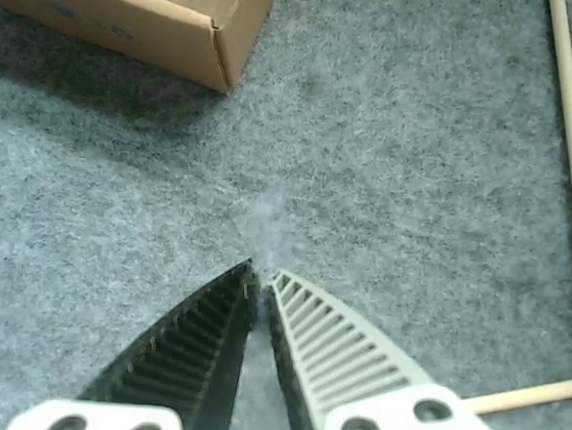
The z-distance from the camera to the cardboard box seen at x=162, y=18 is fourteen centimetres.
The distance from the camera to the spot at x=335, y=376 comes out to nine centimetres.
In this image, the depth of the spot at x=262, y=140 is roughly eighteen centimetres.
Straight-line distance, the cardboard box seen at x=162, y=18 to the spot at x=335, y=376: eleven centimetres.
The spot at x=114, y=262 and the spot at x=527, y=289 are sixteen centimetres apart.
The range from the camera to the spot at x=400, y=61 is nineteen centimetres.
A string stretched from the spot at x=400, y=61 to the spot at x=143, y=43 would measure ten centimetres.
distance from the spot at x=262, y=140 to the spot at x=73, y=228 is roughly eight centimetres
